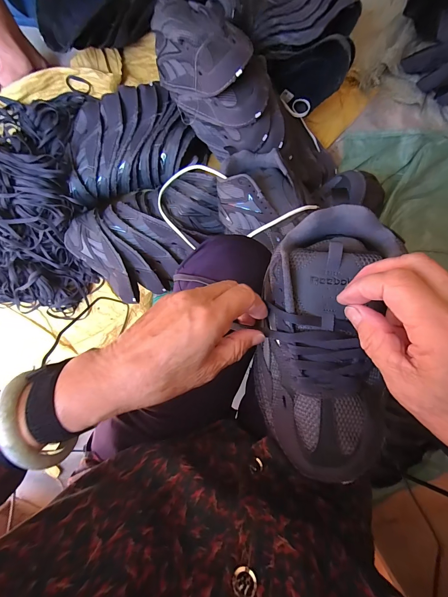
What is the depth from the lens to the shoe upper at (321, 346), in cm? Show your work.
Edge pixels: (342, 203), (308, 478)
Real size across the view ≈ 25.5 cm
Apparent size = sqrt((342 - 308)^2 + (478 - 203)^2) = 277 px
Focal length ≈ 290 px
Distance from the camera = focal length * real size / apparent size = 290 * 25.5 / 277 = 26.7 cm
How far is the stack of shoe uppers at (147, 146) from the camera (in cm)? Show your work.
Edge pixels: (70, 192), (201, 141)
Real size across the view ≈ 32.0 cm
Apparent size = sqrt((201 - 70)^2 + (192 - 141)^2) = 141 px
Distance from the camera = focal length * real size / apparent size = 290 * 32.0 / 141 = 65.8 cm
